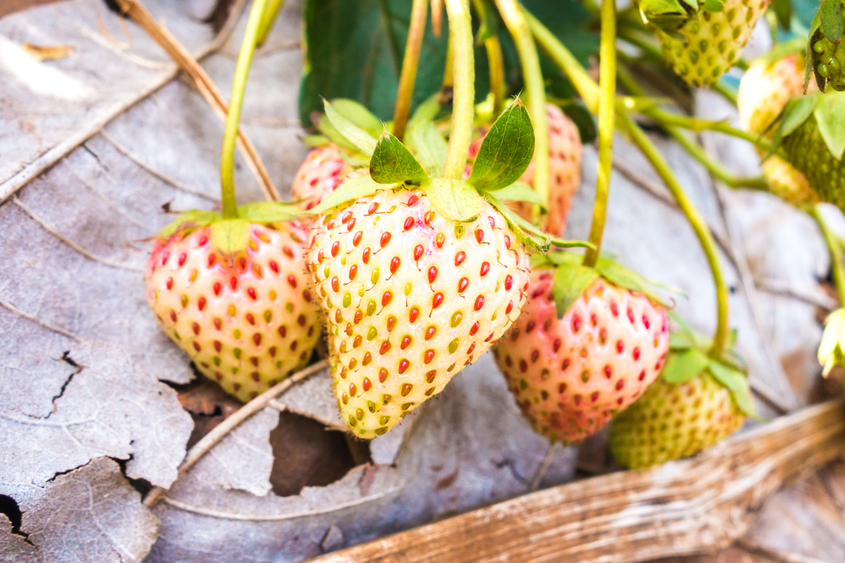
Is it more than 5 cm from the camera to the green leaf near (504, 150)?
yes

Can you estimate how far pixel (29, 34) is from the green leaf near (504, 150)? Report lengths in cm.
About 9.4 cm.

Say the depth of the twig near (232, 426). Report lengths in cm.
Somewhere near 12.3 cm.

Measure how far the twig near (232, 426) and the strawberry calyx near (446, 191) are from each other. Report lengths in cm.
Approximately 5.0 cm.

